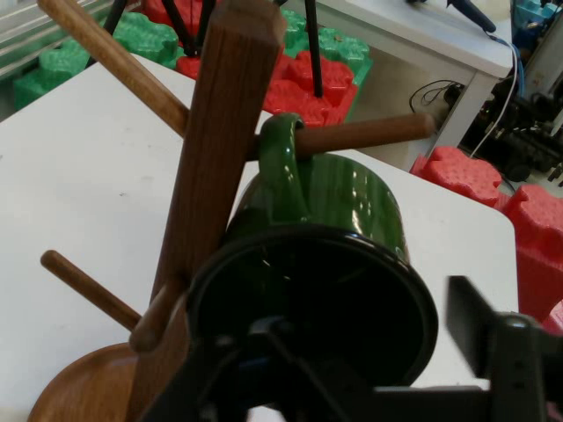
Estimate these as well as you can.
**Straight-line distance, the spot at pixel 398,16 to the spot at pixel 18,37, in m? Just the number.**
0.791

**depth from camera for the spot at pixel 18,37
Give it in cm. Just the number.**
78.1

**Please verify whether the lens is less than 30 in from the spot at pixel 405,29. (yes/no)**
No

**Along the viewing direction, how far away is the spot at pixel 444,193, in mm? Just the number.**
727

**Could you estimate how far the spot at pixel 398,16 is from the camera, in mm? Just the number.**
1201

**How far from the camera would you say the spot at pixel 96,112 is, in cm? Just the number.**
64.2

